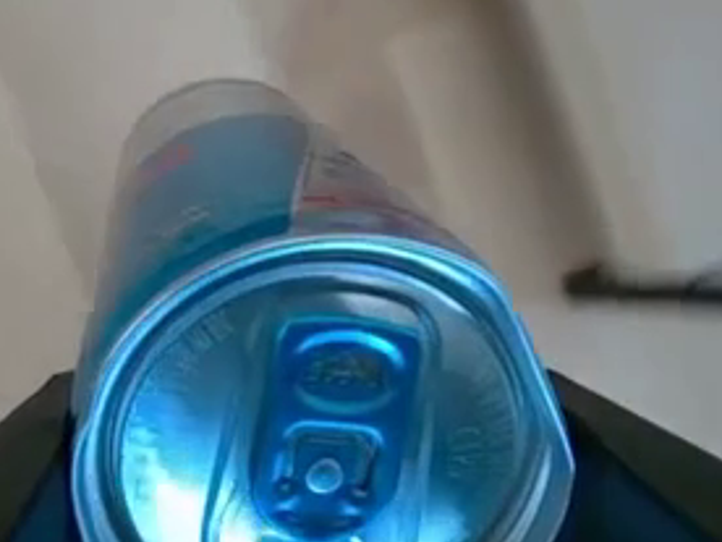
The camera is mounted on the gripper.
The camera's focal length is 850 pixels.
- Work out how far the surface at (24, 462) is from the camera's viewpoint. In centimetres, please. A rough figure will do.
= 8
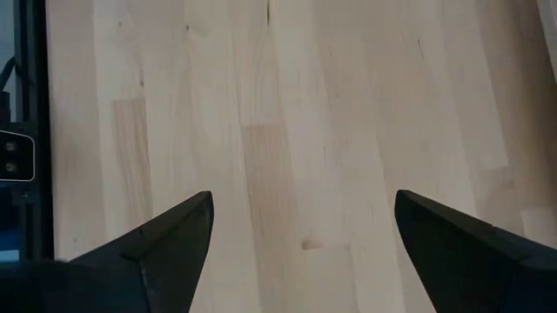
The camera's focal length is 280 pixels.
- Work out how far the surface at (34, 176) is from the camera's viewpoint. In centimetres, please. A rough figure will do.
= 26
